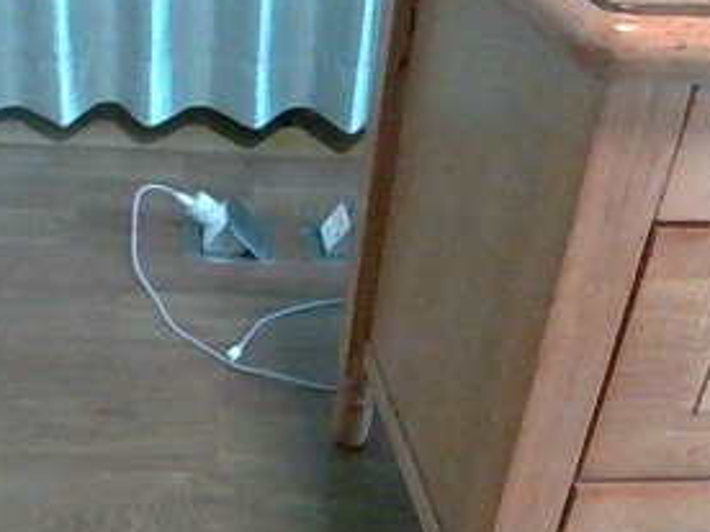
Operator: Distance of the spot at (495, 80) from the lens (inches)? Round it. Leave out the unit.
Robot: 22
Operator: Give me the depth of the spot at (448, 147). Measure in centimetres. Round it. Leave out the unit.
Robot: 66
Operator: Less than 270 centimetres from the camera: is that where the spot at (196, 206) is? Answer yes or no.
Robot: Yes
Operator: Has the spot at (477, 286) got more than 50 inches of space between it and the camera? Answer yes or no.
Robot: No
